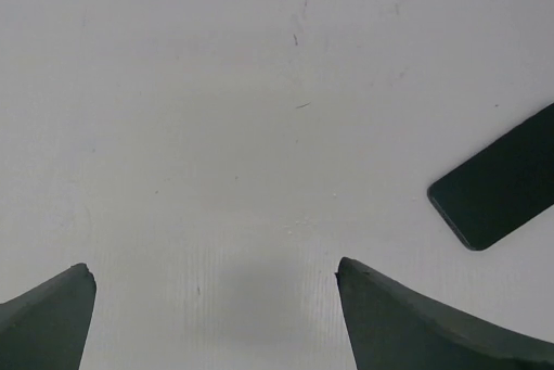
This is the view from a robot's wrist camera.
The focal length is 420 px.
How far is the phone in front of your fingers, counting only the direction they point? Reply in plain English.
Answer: About 6.9 inches.
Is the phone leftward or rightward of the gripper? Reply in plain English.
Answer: The phone? right.
